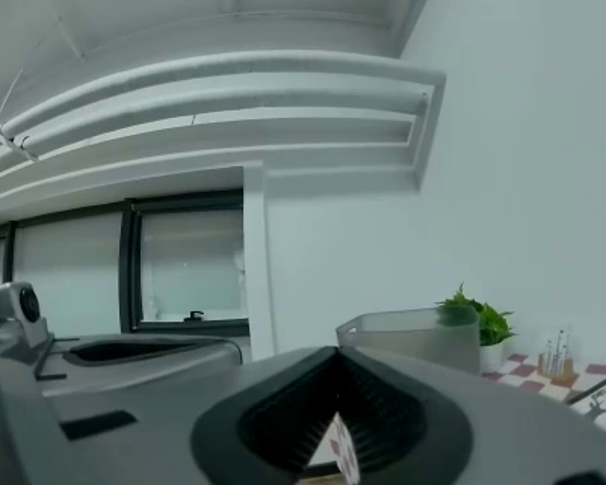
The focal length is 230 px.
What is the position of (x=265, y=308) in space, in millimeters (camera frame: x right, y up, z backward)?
(-173, -299, -1023)

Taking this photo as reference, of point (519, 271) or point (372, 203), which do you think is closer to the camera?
point (519, 271)

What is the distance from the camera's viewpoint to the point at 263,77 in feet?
3.450

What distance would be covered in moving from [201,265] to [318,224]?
705 millimetres

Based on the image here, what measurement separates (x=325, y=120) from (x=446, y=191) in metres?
0.799

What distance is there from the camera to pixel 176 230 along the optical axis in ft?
4.341

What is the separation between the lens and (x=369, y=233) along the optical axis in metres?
1.176

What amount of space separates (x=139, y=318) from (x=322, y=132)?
5.145 ft

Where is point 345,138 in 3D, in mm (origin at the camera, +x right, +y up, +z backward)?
(259, 668, -1358)

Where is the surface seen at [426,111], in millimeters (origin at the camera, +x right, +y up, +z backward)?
(697, 762, -1077)

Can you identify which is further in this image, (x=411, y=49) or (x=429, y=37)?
(x=411, y=49)

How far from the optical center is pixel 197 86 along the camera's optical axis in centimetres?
103.2

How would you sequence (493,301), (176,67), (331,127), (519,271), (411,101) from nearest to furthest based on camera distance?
1. (519,271)
2. (493,301)
3. (176,67)
4. (411,101)
5. (331,127)

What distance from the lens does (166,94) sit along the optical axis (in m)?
1.004

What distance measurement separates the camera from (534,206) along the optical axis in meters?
0.497

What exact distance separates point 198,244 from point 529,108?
164.1cm

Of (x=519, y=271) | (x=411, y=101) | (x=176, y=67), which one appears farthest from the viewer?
(x=411, y=101)

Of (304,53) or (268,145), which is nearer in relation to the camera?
(304,53)

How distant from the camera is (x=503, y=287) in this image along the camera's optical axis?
637 mm

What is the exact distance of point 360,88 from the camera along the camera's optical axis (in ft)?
3.385

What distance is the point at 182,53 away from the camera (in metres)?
1.348

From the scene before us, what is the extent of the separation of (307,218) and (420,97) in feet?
3.177

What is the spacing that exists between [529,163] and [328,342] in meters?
1.079
